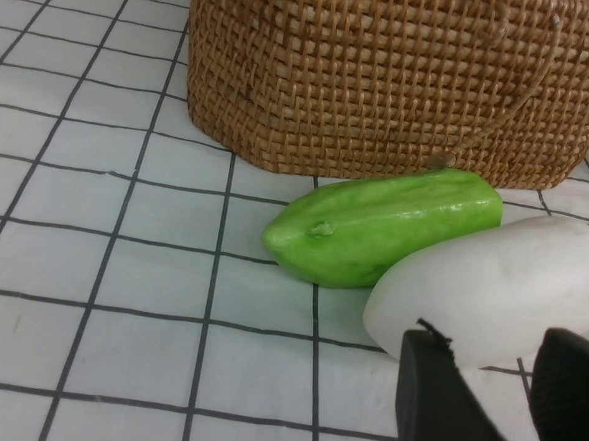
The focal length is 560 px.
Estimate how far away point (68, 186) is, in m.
0.26
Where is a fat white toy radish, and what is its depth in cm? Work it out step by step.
Location: (515, 280)
Edge pixels: (473, 234), (508, 360)
Apparent size = √((508 − 473)² + (360 − 234)²) = 131 px
Real size ≈ 5.1 cm
Distance = focal length × real size ÷ apparent size = 560 × 5.1 ÷ 131 = 21.8 cm
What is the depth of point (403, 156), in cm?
30.4
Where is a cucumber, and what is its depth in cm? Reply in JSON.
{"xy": [364, 221], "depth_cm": 23.5}
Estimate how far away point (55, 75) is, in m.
0.32
